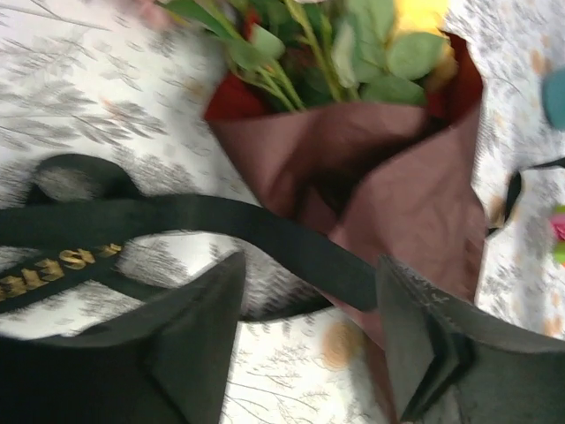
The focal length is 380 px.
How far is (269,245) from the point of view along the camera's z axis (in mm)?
217

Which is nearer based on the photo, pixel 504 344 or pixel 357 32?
pixel 504 344

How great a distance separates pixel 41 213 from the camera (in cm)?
19.5

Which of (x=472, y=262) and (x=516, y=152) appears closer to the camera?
(x=472, y=262)

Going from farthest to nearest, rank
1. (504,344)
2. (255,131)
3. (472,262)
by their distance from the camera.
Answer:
(472,262)
(255,131)
(504,344)

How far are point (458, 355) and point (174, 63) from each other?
0.799 feet

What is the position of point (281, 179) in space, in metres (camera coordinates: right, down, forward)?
(0.000, -0.019, 0.227)

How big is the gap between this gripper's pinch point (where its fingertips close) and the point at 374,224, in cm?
9.5

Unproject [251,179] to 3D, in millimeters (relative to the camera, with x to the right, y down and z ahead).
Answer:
(-17, -18, 221)

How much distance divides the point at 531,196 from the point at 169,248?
502 mm

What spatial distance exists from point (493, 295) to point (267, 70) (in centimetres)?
38.4

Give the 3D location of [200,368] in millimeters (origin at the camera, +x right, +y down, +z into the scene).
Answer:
(-21, 40, 98)

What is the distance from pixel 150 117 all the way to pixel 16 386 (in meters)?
0.218

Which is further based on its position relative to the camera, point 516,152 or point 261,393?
point 516,152

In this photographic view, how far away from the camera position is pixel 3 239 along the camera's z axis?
0.191 meters

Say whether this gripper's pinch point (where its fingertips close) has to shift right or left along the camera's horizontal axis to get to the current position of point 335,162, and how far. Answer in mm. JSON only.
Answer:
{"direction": "right", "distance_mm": 24}

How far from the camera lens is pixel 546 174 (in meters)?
0.540

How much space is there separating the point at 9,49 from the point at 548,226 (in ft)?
2.116

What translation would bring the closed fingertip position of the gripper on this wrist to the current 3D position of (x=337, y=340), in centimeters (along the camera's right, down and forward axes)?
(3.5, 8.7, 16.4)

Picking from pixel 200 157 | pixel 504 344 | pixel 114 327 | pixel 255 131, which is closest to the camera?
pixel 504 344

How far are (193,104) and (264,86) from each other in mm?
48

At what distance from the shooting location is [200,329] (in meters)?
0.098

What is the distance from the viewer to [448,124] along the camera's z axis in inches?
10.15

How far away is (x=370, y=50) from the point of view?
0.270 meters

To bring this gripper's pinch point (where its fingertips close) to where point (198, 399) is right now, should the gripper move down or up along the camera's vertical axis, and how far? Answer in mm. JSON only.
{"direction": "down", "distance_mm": 27}

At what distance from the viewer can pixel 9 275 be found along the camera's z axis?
199 millimetres

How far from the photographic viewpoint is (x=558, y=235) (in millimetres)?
548
